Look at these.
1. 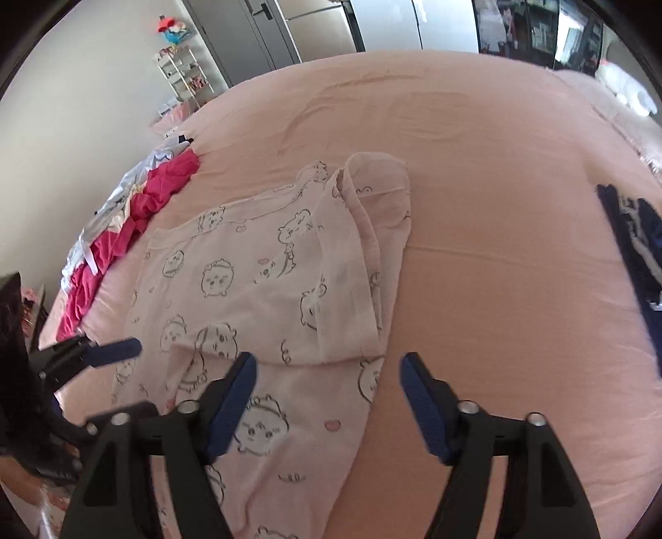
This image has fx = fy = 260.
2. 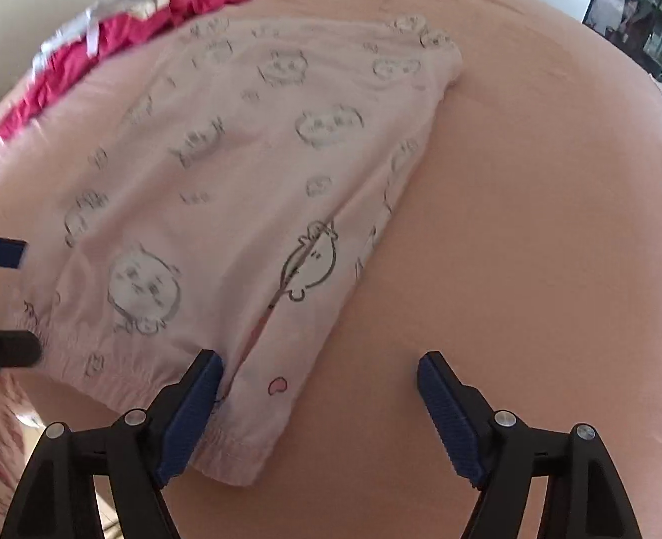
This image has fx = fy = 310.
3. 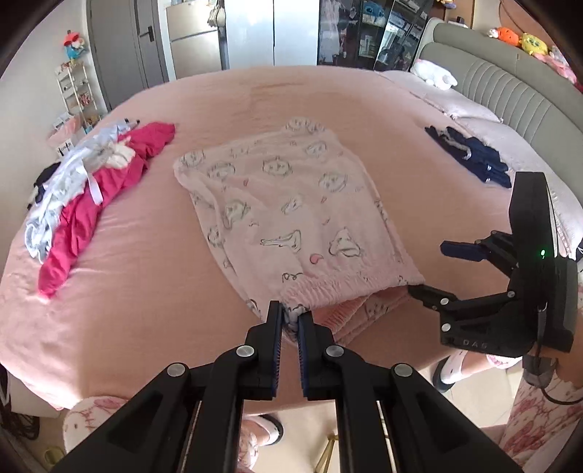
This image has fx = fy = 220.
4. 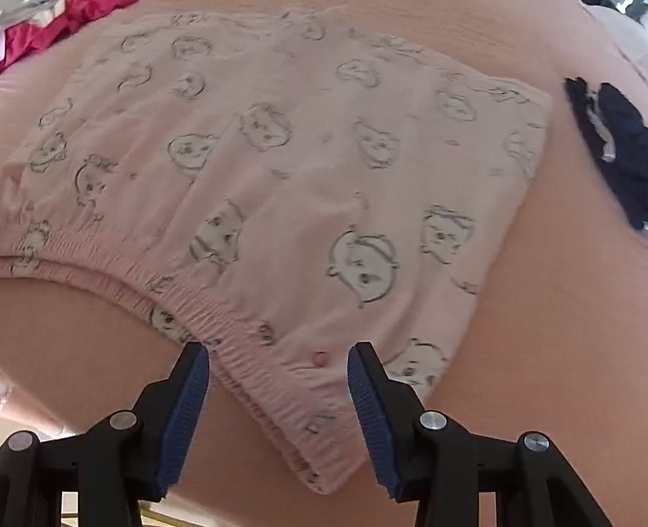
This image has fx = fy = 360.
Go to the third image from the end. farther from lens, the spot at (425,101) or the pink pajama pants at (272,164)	The spot at (425,101)
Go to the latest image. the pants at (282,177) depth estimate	8.3in
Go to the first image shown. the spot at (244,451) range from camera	5.6in
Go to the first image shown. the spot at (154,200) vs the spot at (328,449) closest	The spot at (328,449)
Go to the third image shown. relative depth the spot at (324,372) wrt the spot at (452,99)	-23.1in
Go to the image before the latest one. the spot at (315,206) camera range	10.1in
